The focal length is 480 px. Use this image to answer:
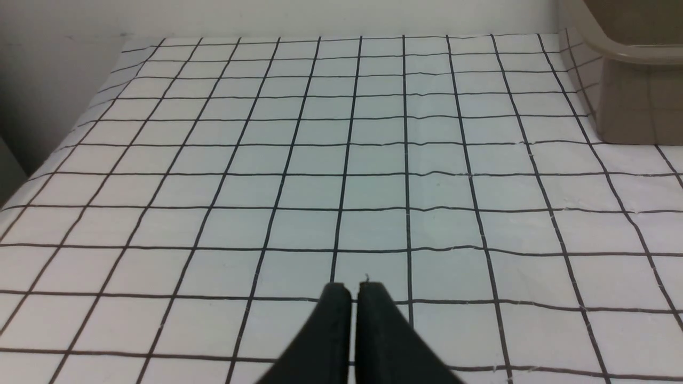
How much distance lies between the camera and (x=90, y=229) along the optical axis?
0.341m

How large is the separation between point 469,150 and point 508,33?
0.743ft

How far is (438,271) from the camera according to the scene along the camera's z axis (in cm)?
29.4

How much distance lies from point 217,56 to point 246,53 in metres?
0.032

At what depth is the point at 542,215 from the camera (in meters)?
0.324

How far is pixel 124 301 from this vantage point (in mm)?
293

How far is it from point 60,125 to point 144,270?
1.639 feet

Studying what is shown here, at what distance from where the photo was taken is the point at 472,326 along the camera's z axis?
10.42 inches

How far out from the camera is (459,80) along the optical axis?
46.5cm

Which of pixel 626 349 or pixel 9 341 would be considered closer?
pixel 626 349

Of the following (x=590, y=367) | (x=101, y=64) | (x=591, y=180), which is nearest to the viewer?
(x=590, y=367)

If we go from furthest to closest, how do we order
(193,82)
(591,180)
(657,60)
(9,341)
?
(193,82) → (591,180) → (657,60) → (9,341)

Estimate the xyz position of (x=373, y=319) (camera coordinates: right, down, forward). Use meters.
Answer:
(0.006, 0.024, 0.095)

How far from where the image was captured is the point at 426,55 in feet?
1.666

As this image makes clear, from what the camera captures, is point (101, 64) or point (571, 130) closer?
point (571, 130)

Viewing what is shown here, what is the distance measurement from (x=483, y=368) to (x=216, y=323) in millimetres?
148

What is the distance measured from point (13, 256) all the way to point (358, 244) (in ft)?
0.764

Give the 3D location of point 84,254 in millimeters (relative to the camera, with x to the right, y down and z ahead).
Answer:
(-173, 37, 324)

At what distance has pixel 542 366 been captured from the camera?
9.68 inches

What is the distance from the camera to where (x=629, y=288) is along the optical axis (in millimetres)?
278

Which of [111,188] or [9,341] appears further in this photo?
[111,188]

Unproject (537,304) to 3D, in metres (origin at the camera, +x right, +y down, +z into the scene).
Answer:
(0.109, 0.060, 0.273)

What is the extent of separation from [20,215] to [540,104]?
42.8cm
